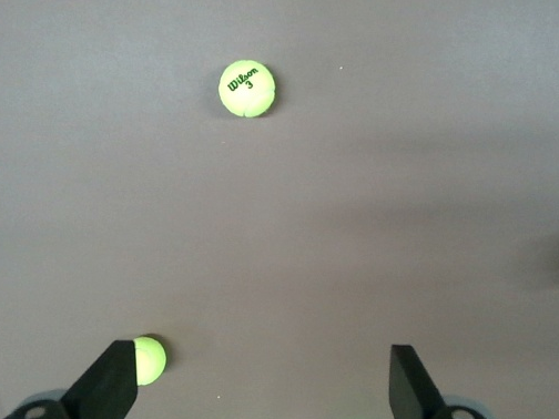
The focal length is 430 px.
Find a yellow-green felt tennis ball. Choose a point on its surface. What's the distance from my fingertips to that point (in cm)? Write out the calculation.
Where the fingertips would meet: pixel (263, 369), depth ≈ 16.4 cm
Yellow-green felt tennis ball: pixel (150, 354), depth ≈ 61.3 cm
Ahead = object depth - fingertip depth = 61.3 - 16.4 = 44.9 cm
Right of the fingertips ≈ -19.1 cm
Down from the fingertips ≈ 14.9 cm
Distance = √(ahead² + right² + down²) = √(44.9² + (-19.1)² + 14.9²) = 51.0 cm
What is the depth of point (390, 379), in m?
0.16
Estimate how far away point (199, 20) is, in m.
0.54
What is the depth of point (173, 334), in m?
0.65
